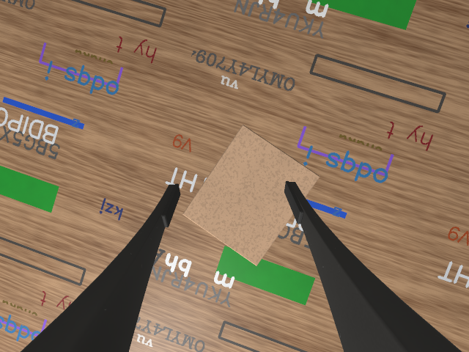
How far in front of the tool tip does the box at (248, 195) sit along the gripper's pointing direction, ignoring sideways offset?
30 mm
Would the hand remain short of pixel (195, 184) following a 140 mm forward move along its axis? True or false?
false
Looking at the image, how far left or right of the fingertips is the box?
15 mm right
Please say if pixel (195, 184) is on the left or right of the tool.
left
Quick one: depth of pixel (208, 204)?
175 mm
